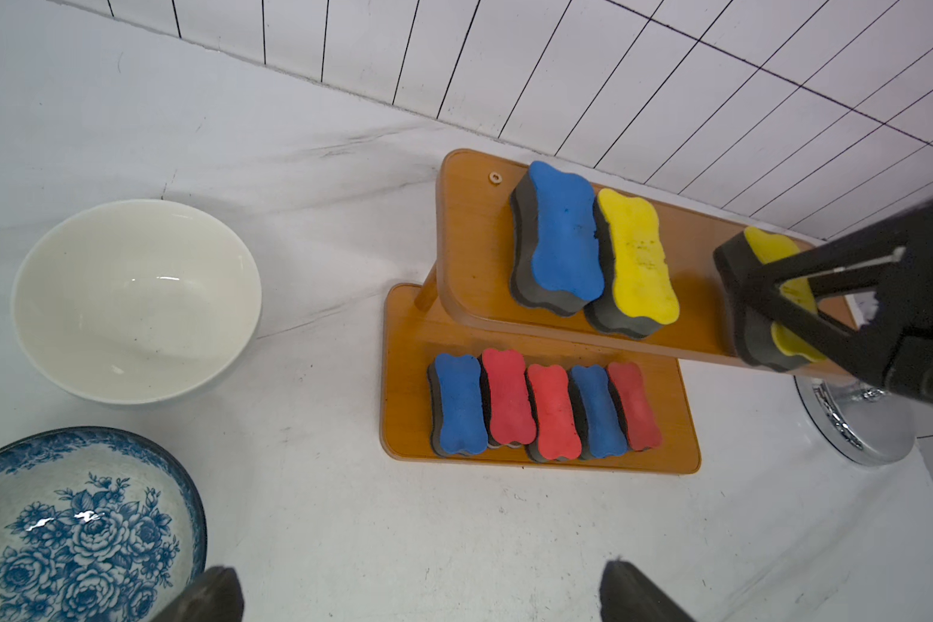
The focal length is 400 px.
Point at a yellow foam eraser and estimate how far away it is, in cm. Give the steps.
Position in the image: (642, 286)
Edges: (620, 193), (649, 317)
Span in pixels = sqrt((649 - 620)**2 + (317 - 193)**2) = 127 px
Actual span ~ 6.3 cm
Depth = focal length * actual span / span in pixels = 400 * 6.3 / 127 = 19.8 cm
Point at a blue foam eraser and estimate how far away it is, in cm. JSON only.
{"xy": [598, 420], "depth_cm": 31.3}
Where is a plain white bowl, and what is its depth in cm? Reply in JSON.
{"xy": [135, 301], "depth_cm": 27.1}
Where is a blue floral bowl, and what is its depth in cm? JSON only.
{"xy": [36, 563], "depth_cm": 20.7}
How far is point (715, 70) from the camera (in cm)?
40.4
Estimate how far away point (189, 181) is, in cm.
32.0
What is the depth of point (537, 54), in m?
0.394
